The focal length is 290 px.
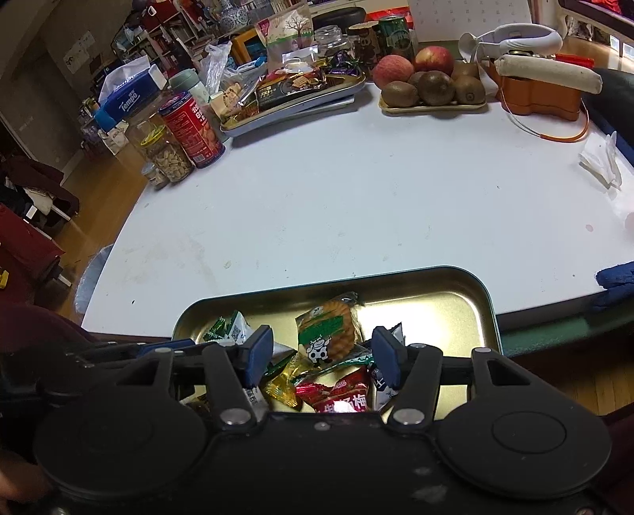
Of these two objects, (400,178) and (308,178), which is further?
(308,178)

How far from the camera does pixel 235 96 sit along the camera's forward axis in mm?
557

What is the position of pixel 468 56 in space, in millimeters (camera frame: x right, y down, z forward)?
(278, -396, 413)

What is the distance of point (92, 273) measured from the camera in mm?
618

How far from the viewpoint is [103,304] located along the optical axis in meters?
0.434

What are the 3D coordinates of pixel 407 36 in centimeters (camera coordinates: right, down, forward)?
(16.1, -43.8, 43.1)

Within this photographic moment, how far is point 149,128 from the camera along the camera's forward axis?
0.509 m

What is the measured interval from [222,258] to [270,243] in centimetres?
7.4

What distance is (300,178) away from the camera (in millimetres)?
422

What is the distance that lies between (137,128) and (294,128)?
356 mm

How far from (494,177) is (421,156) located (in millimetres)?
105

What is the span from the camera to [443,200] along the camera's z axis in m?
0.315

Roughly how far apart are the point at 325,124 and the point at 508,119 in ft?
1.050

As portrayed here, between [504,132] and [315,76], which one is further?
[315,76]

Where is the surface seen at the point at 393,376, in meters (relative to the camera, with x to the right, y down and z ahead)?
(0.023, 0.038, 0.091)

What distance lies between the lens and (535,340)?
24.0 cm

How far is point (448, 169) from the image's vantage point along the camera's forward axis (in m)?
0.338

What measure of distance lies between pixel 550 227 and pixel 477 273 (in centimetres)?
10.9

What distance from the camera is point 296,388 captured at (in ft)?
0.745

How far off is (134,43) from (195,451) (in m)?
3.724
